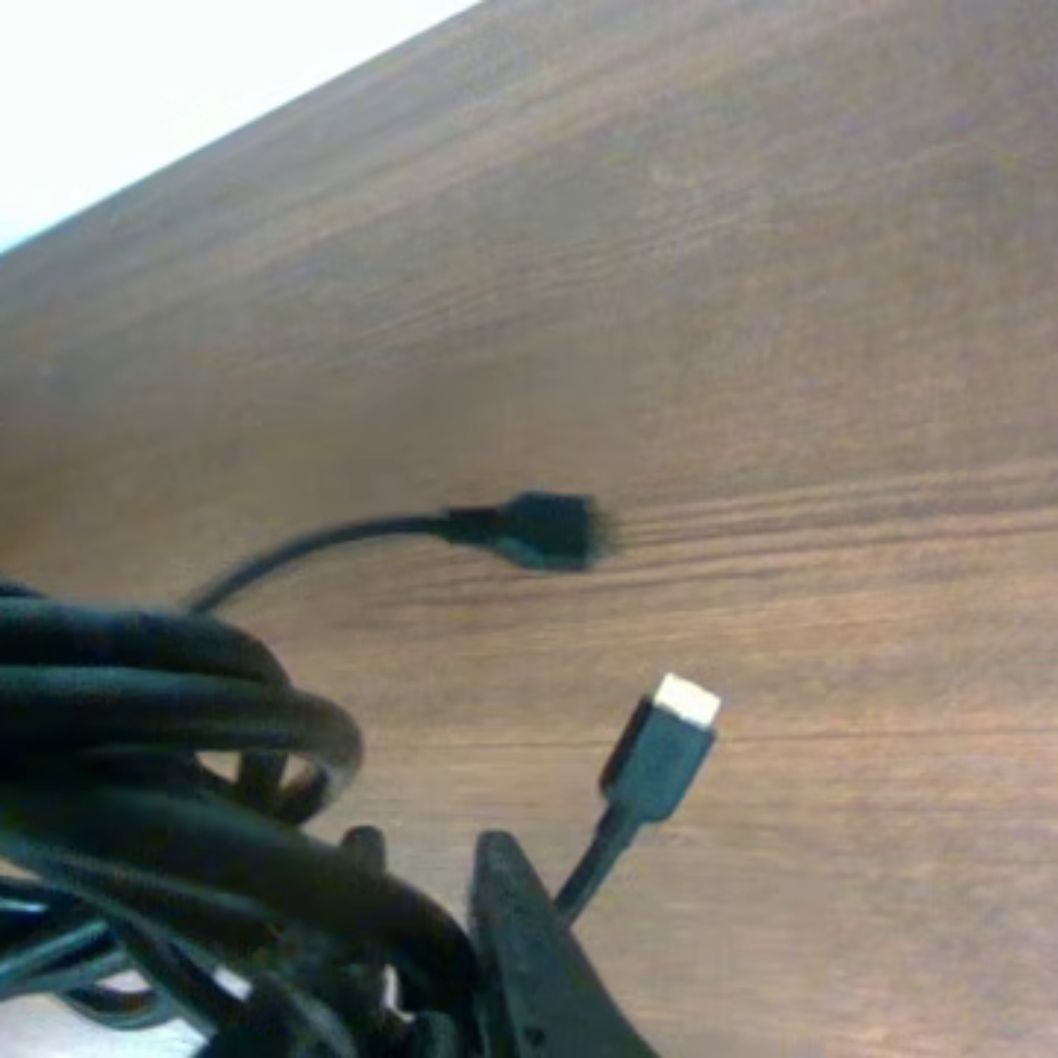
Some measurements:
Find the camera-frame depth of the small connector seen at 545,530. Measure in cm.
46.3 cm
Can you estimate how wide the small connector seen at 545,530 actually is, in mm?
37 mm
